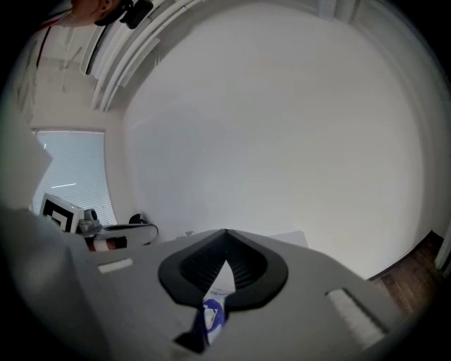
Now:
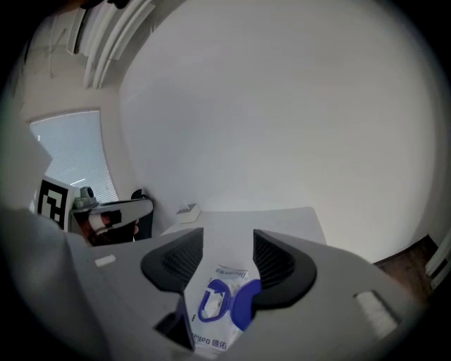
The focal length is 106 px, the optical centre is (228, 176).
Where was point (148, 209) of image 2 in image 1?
[152, 235]
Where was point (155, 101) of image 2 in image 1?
[158, 134]
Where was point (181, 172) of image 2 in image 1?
[180, 201]
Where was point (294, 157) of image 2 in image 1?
[279, 188]
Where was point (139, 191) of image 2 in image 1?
[138, 216]
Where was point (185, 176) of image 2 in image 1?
[183, 205]
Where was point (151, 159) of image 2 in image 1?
[151, 187]
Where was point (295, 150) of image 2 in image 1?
[280, 181]
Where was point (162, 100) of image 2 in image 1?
[164, 134]
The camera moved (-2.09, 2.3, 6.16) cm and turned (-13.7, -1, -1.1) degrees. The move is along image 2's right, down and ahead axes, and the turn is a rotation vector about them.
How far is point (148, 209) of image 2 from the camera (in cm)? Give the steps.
Same point in image 1: (152, 235)
Lens distortion: too large to triangulate
Estimated depth ≈ 16.1 cm
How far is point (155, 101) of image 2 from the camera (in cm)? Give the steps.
Same point in image 1: (158, 134)
Lens distortion: too large to triangulate
Estimated depth ≈ 56.4 cm
